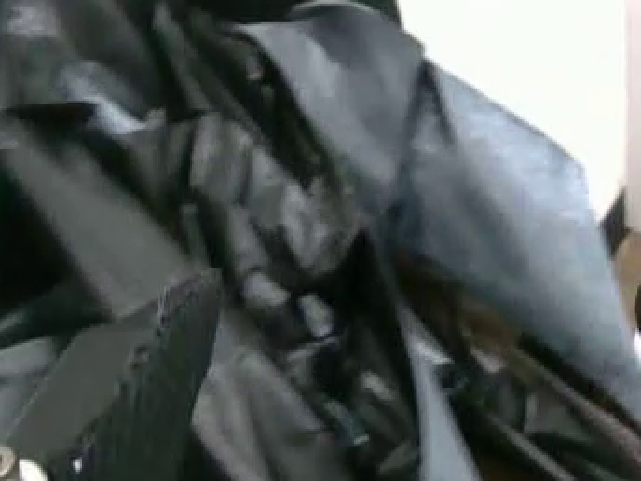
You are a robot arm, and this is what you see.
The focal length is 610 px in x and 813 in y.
Q: In this image, is the spot at <571, 248> over 0.3 meters away from the camera?
(A) No
(B) Yes
A: (A) No
Q: So how far away from us is the spot at <586, 4> in this picture?
(A) 0.863 meters
(B) 0.594 meters
A: (B) 0.594 meters
Q: how far away is the spot at <572, 230> from the camera in this shot
(A) 0.377 meters
(B) 0.090 meters
(C) 0.184 meters
A: (C) 0.184 meters
Q: The spot at <561, 302> is how far from the camera?
(A) 0.184 meters
(B) 0.389 meters
A: (A) 0.184 meters
